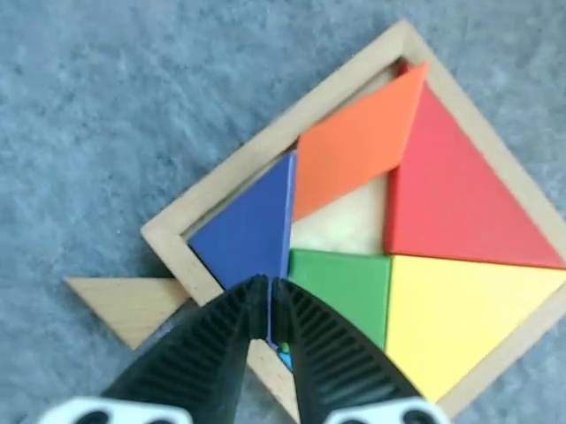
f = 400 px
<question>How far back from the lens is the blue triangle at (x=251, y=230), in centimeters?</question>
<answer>Roughly 13.5 centimetres</answer>
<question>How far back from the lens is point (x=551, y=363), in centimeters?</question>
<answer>Roughly 15.5 centimetres</answer>
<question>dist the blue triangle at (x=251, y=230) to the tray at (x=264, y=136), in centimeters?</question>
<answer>Roughly 3.4 centimetres</answer>
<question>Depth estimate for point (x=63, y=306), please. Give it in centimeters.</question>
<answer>Roughly 14.7 centimetres</answer>
